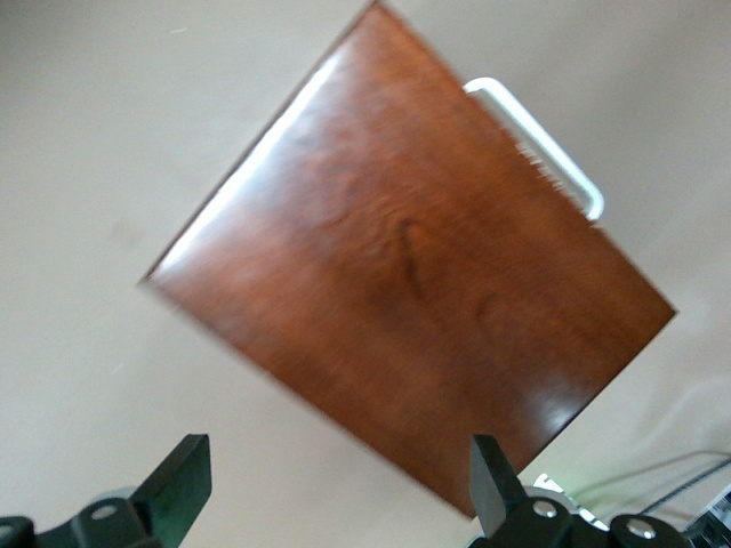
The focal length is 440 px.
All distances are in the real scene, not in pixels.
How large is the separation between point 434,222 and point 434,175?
0.034 m

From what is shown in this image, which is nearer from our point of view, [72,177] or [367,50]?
[367,50]

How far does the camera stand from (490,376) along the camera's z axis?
1.178 feet

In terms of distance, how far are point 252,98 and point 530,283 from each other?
13.89 inches

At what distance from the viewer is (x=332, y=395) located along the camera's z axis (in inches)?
13.71

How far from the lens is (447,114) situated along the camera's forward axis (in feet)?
1.014

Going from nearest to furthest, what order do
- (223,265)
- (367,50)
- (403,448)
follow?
(367,50)
(223,265)
(403,448)

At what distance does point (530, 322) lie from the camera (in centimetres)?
35.2

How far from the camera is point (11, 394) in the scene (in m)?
0.532

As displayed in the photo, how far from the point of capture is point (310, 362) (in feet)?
1.114

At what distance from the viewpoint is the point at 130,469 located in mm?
571

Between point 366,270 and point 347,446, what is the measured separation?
35.8 cm

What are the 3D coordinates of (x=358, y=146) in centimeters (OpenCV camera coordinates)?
(-0.8, -9.2, 30.8)

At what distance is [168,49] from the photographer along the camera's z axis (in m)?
0.464

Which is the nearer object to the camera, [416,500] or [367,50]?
[367,50]

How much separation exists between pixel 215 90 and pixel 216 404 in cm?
37.6

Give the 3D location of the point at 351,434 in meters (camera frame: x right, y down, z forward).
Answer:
(-0.015, 0.127, 0.361)
